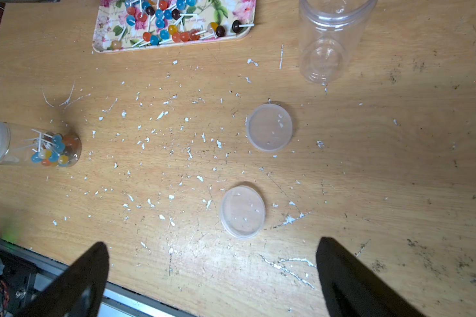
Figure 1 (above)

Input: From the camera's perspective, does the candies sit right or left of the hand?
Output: left
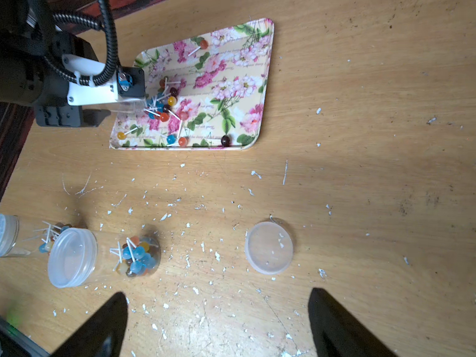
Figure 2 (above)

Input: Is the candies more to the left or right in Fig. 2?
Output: left
